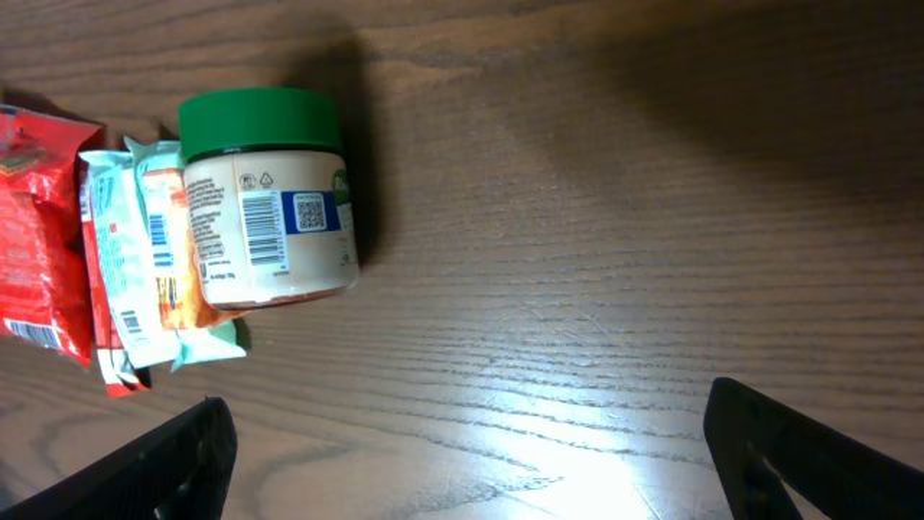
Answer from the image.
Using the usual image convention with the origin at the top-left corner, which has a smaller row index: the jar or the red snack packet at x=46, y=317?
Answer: The jar.
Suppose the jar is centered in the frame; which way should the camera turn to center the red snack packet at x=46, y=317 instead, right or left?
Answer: Left.
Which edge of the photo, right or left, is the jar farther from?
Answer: Right.
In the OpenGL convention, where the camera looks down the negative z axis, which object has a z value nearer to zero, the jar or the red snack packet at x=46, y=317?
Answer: The jar.
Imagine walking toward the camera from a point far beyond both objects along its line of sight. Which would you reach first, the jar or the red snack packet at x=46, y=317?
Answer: The red snack packet.
